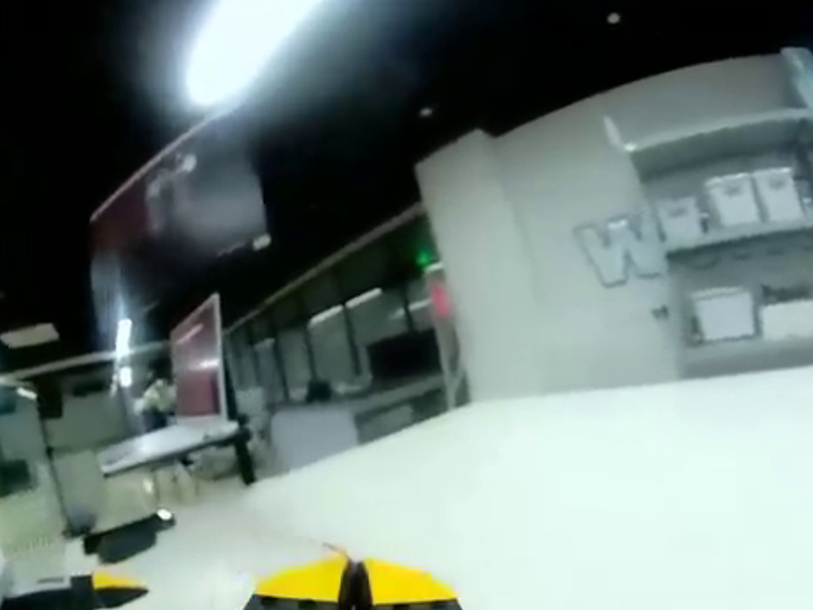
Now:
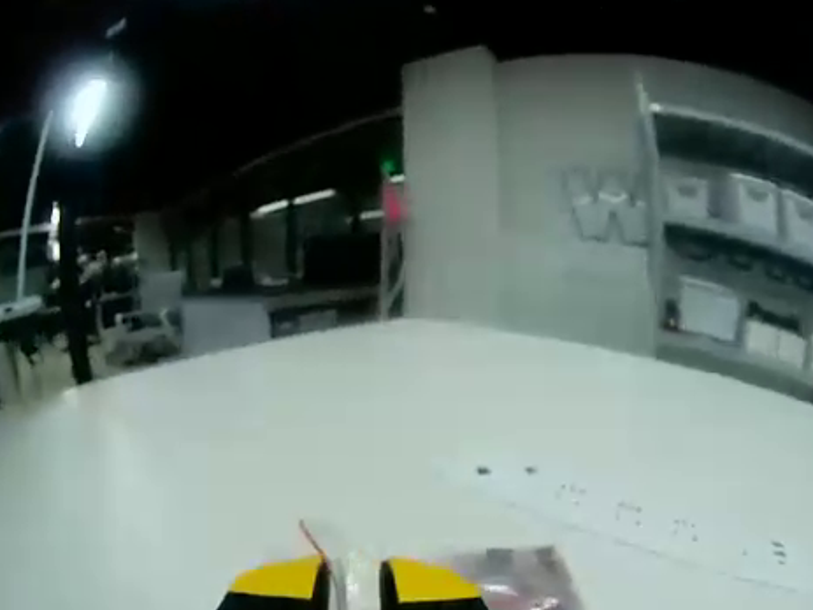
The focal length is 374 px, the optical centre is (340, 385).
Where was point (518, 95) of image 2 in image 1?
[520, 167]
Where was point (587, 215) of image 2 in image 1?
[604, 262]
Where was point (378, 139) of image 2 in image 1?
[408, 233]
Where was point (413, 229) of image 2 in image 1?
[462, 316]
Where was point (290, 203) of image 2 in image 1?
[343, 307]
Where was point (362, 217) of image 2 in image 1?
[411, 309]
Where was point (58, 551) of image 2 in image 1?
[329, 543]
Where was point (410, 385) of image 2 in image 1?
[483, 445]
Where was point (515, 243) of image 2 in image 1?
[551, 307]
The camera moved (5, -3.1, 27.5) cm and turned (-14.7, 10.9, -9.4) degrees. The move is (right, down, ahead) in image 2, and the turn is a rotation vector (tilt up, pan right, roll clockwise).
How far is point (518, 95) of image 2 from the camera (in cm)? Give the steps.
Match in image 1: (520, 167)
Lens distortion: too large to triangulate
Depth ≈ 163.2 cm
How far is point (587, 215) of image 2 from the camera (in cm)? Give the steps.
Match in image 1: (604, 262)
Lens distortion: too large to triangulate
Depth ≈ 165.1 cm
